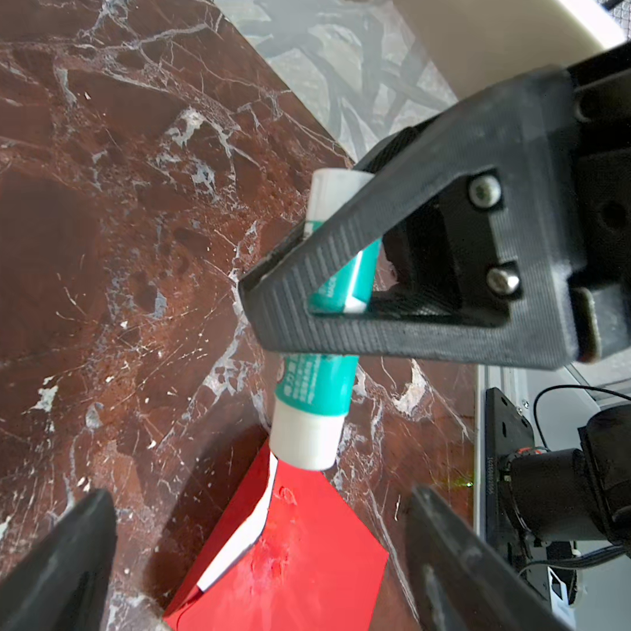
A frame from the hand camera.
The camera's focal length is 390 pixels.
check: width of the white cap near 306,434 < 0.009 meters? No
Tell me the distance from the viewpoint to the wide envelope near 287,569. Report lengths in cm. 21.0 centimeters
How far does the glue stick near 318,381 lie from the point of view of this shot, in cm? 11.0 centimeters
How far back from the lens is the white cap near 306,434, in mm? 113 millimeters
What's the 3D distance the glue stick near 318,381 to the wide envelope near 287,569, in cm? 15.4 centimeters
